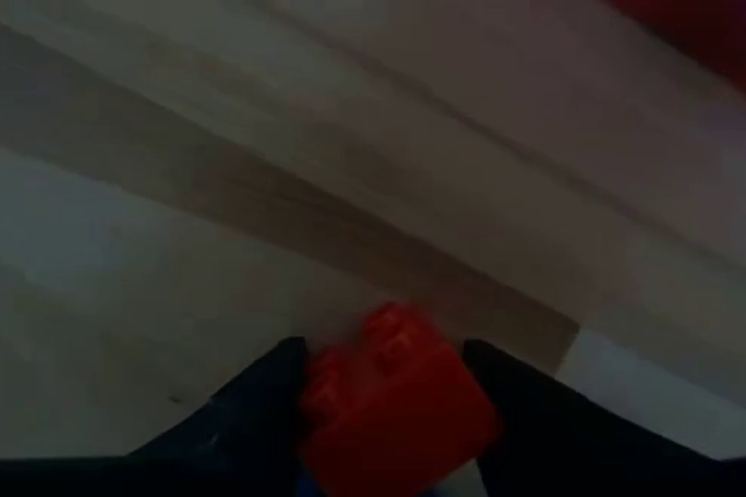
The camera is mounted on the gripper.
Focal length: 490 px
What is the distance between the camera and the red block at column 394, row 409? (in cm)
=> 8cm
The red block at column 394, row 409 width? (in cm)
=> 3cm
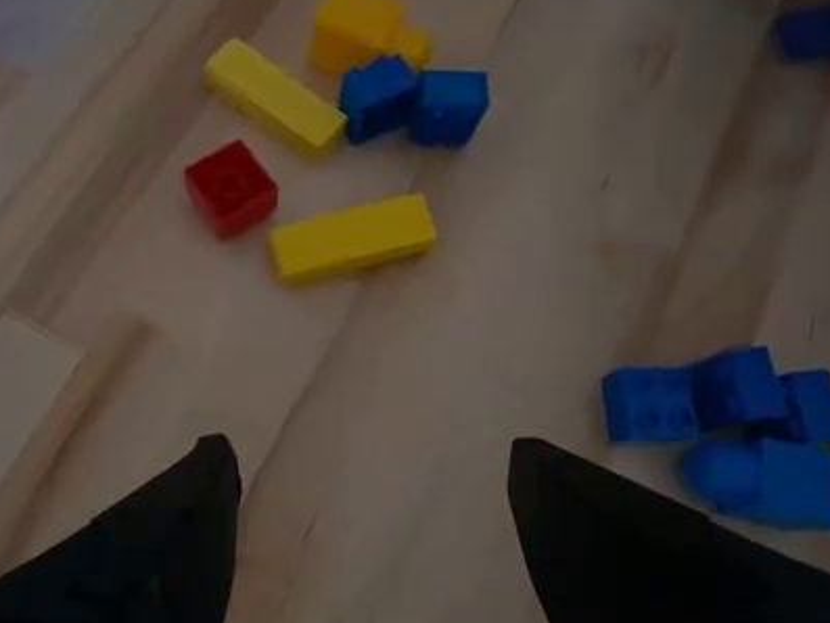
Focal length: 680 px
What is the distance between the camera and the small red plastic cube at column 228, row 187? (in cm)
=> 31cm
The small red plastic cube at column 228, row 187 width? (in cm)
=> 3cm
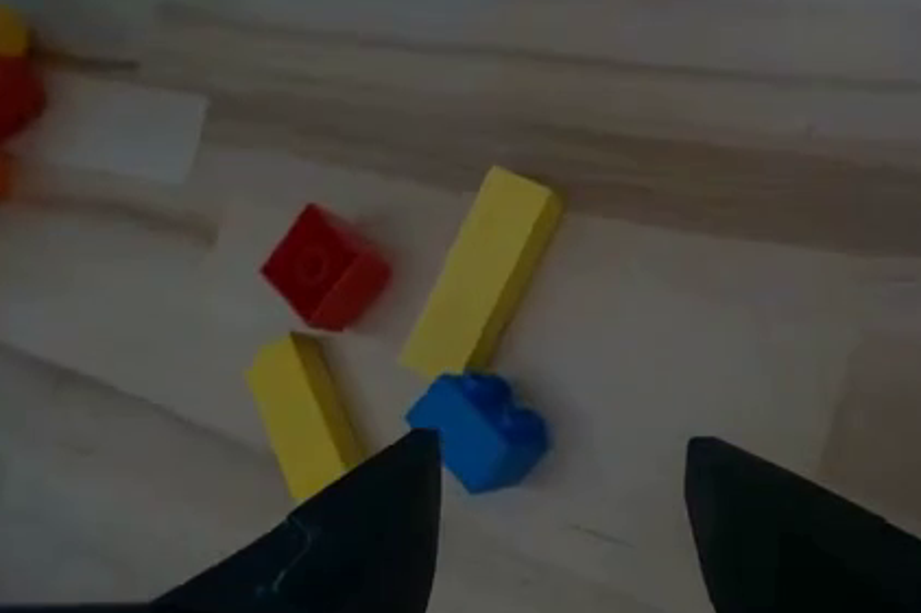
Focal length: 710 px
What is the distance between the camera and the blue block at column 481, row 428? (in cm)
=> 20cm
